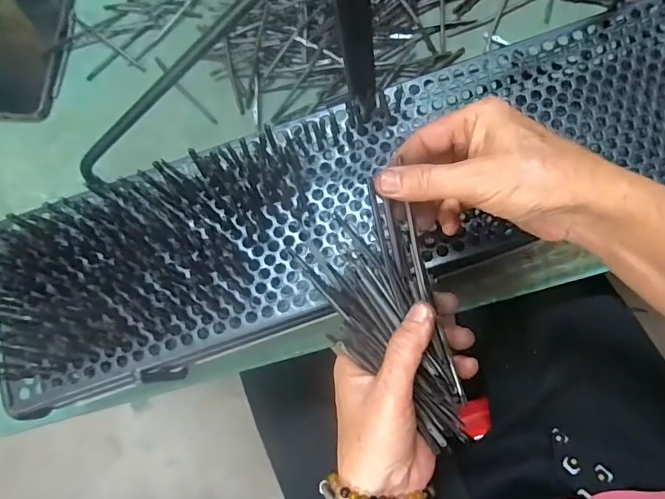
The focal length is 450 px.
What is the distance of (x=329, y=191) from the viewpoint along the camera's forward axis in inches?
13.06

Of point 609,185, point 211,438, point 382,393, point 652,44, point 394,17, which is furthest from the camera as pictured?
point 211,438

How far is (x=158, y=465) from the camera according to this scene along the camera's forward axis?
0.994m

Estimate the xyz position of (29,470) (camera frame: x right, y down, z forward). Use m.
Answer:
(-0.658, 0.485, 1.042)

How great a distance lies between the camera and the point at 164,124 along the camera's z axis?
458mm

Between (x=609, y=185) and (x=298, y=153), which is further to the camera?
(x=298, y=153)

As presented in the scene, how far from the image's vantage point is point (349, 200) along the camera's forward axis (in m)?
0.328

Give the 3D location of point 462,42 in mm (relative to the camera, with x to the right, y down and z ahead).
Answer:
(127, -200, 429)

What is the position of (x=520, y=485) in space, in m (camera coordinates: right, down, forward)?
(0.161, 0.202, 0.371)

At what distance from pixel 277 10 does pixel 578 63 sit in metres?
0.287

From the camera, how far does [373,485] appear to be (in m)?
0.245

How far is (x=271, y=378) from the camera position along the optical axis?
539mm

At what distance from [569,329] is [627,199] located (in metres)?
0.225

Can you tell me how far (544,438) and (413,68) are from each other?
14.16 inches

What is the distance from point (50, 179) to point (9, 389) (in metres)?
0.218

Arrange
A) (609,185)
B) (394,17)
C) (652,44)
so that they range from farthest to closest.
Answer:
(394,17) > (652,44) > (609,185)

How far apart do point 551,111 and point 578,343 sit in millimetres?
214

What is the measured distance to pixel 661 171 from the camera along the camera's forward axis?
0.301 metres

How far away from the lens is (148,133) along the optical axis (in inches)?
17.97

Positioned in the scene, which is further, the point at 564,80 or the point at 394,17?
the point at 394,17

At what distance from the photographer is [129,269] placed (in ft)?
1.101

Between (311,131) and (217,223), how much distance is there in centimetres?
9.7

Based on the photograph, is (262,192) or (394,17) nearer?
(262,192)
